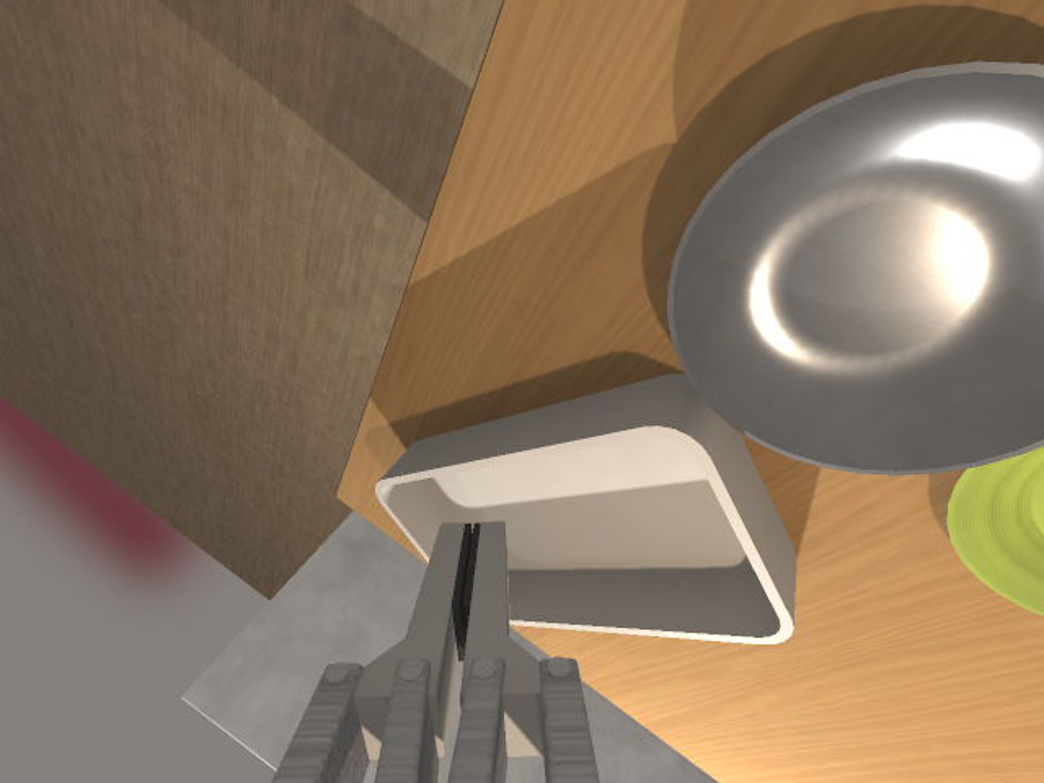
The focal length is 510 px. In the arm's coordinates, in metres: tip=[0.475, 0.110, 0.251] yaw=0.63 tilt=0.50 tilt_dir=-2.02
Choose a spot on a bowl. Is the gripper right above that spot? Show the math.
Bowl: at (878, 276)
Where the gripper would land: (645, 281)
Error right in the image ≈ 0.113 m
Error up in the image ≈ 0.022 m
Image right, in the arm's axes = (cos(yaw), sin(yaw)) = (cos(0.63), sin(0.63)) = (0.808, 0.589)
Image up, in the arm's axes = (-sin(yaw), cos(yaw)) = (-0.589, 0.808)
Move = error right * image right + error up * image up = 0.113 * (0.808, 0.589) + 0.022 * (-0.589, 0.808) = (0.078, 0.084) m
Target = tip + move = (0.475, 0.110) + (0.078, 0.084) = (0.553, 0.194) m
Length of the move = sqrt(0.078^2 + 0.084^2) = 0.115 m
Lined up (within 0.02 m)? 0.115 >= 0.02, so no
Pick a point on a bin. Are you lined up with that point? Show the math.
Bin: at (614, 514)
Where the gripper would land: (645, 281)
Error right in the image ≈ -0.003 m
Error up in the image ≈ -0.208 m
Image right, in the arm's axes = (cos(yaw), sin(yaw)) = (cos(0.63), sin(0.63)) = (0.808, 0.589)
Image up, in the arm's axes = (-sin(yaw), cos(yaw)) = (-0.589, 0.808)
Move = error right * image right + error up * image up = -0.003 * (0.808, 0.589) + (-0.208) * (-0.589, 0.808) = (0.120, -0.170) m
Target = tip + move = (0.475, 0.110) + (0.120, -0.170) = (0.595, -0.060) m
Length of the move = sqrt(0.120^2 + (-0.170)^2) = 0.208 m
Lined up (within 0.02 m)? 0.208 >= 0.02, so no
